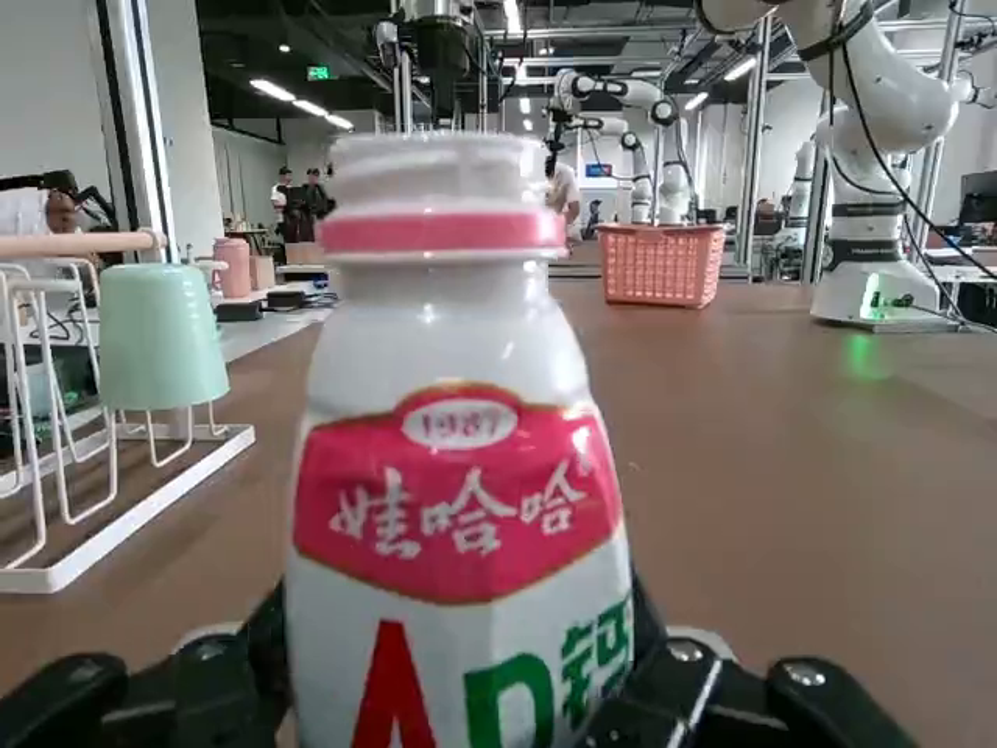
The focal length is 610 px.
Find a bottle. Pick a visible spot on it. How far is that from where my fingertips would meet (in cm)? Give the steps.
Where the fingertips would meet: pixel (469, 578), depth ≈ 15.6 cm
Bottle: pixel (461, 515), depth ≈ 7.7 cm
Ahead = object depth - fingertip depth = 7.7 - 15.6 = -7.9 cm
Right of the fingertips ≈ 0.3 cm
Down from the fingertips ≈ -3.4 cm
Straight-line distance = √(ahead² + right² + down²) = √((-7.9)² + 0.3² + (-3.4)²) = 8.6 cm
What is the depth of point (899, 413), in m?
0.59
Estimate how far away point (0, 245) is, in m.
0.35
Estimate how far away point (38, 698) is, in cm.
9.0
